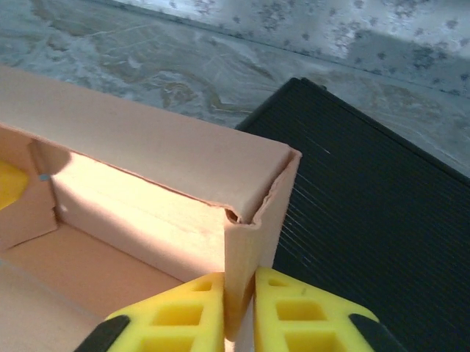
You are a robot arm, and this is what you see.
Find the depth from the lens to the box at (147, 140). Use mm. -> 87 mm
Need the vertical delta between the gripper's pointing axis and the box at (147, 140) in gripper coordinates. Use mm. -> 44 mm up
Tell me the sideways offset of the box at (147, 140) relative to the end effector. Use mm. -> 28 mm to the left
